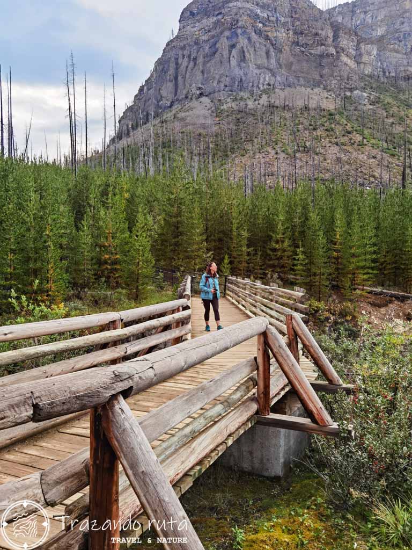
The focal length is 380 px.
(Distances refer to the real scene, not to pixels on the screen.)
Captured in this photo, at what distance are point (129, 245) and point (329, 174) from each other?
212 feet

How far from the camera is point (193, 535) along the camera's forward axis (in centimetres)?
211

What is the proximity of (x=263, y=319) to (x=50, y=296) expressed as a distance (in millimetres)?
17848

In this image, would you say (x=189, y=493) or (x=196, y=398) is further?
(x=189, y=493)

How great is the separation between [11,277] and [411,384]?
19195 mm

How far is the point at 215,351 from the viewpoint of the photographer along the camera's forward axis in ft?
11.0

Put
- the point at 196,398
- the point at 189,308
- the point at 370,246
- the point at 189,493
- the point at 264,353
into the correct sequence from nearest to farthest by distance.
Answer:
1. the point at 196,398
2. the point at 264,353
3. the point at 189,493
4. the point at 189,308
5. the point at 370,246

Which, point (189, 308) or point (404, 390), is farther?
point (189, 308)

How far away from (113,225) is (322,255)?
15903 mm

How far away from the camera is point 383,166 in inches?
3088

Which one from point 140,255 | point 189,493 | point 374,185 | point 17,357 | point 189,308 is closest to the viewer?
point 17,357

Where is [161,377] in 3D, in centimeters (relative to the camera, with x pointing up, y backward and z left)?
(-64, -242, 28)

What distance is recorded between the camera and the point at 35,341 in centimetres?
801

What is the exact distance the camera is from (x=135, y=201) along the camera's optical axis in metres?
36.4

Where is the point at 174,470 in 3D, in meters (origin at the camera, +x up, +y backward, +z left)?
(-1.55, -3.05, 0.25)

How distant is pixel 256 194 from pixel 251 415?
40014 mm

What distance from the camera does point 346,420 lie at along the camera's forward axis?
5.96 m

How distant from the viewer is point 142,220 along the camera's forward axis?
25172 millimetres

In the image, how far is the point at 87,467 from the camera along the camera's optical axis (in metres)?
2.12

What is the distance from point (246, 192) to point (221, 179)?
1018cm

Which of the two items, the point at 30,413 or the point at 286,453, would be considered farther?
the point at 286,453

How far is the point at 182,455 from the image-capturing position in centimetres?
322

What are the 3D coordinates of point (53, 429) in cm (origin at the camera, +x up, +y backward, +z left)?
(-159, -396, 156)
